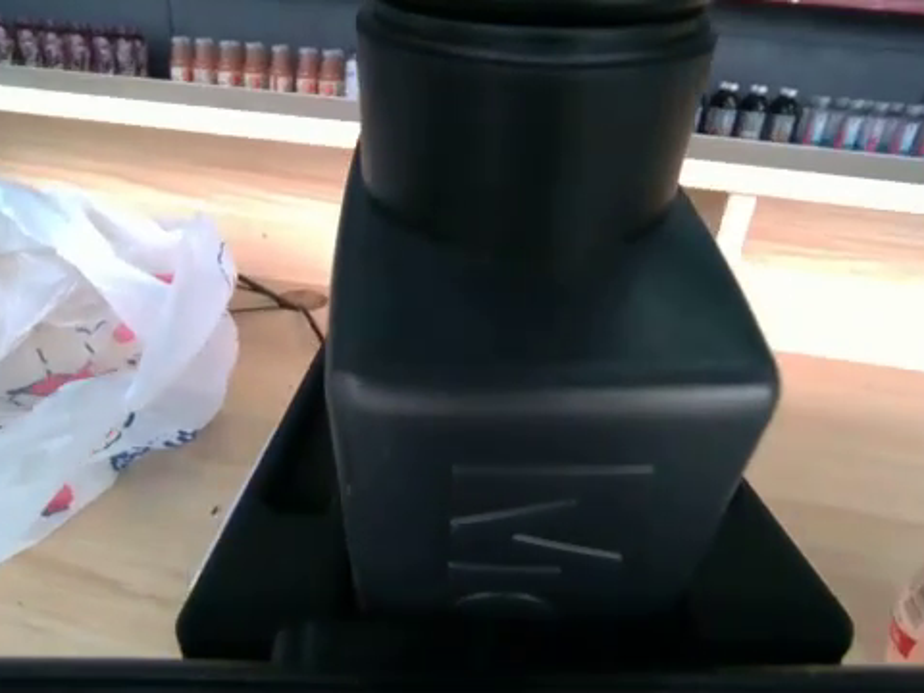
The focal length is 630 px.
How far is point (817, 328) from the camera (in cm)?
51.6
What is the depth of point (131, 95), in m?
0.481
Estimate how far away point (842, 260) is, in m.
0.485
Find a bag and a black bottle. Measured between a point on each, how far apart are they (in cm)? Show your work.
Bag: pixel (29, 330), depth ≈ 43.2 cm
Black bottle: pixel (551, 366), depth ≈ 5.1 cm
Offset across the image ≈ 29.2 cm
Depth offset = 43.2 - 5.1 = 38.1 cm
Straight-line distance = √(offset across the image² + depth offset²) = √(29.2² + 38.1²) = 48.0 cm
